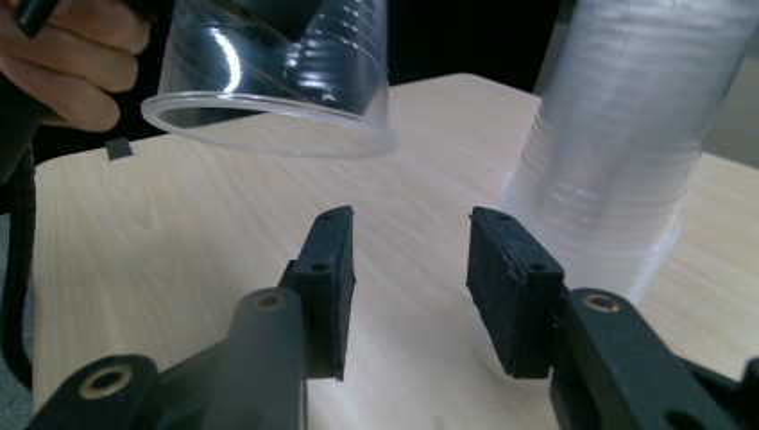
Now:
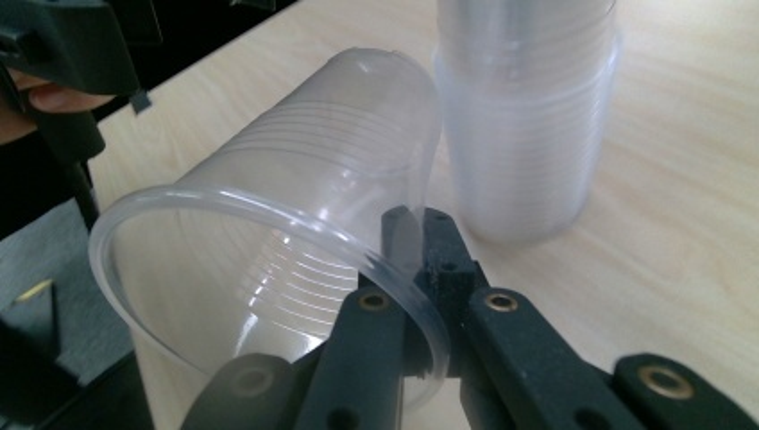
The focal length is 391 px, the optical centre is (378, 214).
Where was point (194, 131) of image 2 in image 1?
[176, 193]
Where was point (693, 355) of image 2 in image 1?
out of view
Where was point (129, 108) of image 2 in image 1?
[103, 151]
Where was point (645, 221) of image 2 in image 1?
hidden
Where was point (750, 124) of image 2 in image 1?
[719, 312]
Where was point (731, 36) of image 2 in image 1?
[686, 234]
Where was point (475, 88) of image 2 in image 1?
[542, 226]
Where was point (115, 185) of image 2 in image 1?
[62, 229]
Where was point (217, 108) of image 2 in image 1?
[208, 176]
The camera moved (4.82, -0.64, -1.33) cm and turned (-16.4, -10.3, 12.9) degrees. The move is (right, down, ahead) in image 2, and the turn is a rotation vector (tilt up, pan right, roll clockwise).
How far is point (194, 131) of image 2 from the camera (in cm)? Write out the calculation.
In image 1: (176, 193)
Lens distortion: small
With the camera's turn undone = (176, 193) rotated by (16.4, 10.3, -12.9) degrees = (240, 120)
Disparity in x = 240 - 194 = 46 px
Pixels from centre = 240 - 378 = -138 px
Depth = (focal length · move right - pixels from centre · move ahead) / disparity = (391 · 4.82 - (-138) · (-1.33)) / 46 = (1884.62 - 183.54) / 46 = 1701.08 / 46 = 37.0 cm
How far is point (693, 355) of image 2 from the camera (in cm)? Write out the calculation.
In image 1: out of view, so can't triangulate
Depth ≈ 15.6 cm
